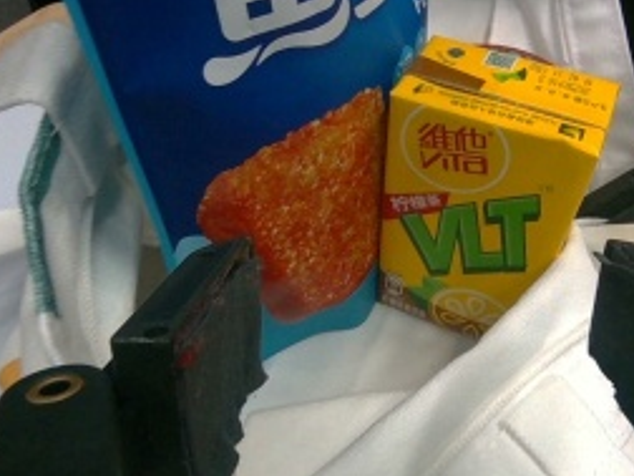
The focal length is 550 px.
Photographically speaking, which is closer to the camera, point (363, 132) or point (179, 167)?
point (179, 167)

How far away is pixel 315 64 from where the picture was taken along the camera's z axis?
147 millimetres

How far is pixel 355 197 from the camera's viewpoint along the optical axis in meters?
0.186

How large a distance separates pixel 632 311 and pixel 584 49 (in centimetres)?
21.2

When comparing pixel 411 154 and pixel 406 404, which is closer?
pixel 406 404

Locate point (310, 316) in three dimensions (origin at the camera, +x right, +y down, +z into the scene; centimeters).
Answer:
(-0.2, 3.0, 21.2)

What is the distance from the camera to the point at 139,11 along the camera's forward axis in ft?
0.366

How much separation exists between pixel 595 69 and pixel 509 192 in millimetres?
129

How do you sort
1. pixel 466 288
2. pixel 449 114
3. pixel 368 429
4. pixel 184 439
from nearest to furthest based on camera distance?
pixel 184 439
pixel 368 429
pixel 449 114
pixel 466 288

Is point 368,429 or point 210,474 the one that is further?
point 368,429

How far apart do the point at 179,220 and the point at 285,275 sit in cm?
4.8

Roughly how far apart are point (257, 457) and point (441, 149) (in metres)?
0.102

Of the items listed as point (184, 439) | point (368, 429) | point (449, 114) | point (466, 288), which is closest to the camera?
point (184, 439)

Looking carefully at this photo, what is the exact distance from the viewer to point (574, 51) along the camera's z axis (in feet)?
0.837

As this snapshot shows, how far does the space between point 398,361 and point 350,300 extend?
1.26 inches

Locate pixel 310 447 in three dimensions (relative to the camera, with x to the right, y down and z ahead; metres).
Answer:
(-0.001, 0.053, 0.138)

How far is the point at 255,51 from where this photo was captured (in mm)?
134

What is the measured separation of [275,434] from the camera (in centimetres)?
14.4

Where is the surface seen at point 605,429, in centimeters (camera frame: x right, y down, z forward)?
(7.9, 5.2, 13.9)

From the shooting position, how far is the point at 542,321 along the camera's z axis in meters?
0.153

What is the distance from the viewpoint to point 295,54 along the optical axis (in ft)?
0.462

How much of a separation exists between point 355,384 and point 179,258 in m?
0.094

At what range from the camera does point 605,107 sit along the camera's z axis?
153 mm
